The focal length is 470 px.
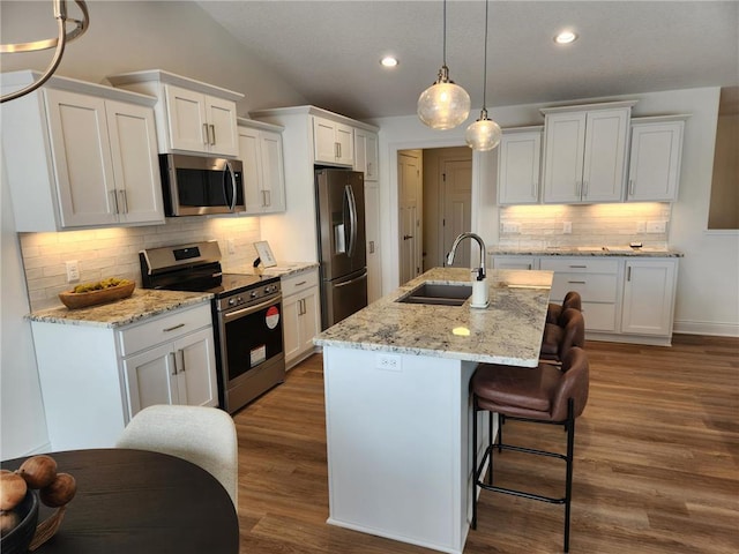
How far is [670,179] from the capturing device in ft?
14.4

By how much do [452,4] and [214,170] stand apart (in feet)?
6.91

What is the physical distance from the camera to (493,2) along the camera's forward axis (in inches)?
132

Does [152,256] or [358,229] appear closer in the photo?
[152,256]

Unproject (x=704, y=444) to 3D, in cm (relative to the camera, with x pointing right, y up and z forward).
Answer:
(198, -99, 276)

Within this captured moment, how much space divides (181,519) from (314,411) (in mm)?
2334

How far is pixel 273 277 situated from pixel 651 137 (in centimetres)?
372

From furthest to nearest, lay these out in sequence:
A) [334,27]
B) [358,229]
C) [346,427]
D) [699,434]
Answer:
[358,229] → [334,27] → [699,434] → [346,427]

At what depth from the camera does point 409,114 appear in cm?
554

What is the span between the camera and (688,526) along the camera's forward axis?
2.09 meters

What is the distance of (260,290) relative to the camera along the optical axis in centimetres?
346

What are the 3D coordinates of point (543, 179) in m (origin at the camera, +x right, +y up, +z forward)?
(1.75, 0.98, 4.73)

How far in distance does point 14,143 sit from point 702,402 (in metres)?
4.55

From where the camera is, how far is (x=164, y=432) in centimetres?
148

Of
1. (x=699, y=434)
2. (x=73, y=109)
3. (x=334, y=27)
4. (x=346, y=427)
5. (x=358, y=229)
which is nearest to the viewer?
(x=346, y=427)

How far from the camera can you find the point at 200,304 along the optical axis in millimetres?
2941

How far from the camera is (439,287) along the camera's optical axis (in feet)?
10.6

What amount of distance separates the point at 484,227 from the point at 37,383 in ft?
14.4

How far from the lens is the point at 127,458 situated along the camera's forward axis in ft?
4.27

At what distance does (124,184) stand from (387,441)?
2.11 m

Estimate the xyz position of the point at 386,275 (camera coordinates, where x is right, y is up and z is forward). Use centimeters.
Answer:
(22, 2, 606)

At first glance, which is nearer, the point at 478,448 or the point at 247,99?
the point at 478,448

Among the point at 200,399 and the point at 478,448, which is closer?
the point at 478,448
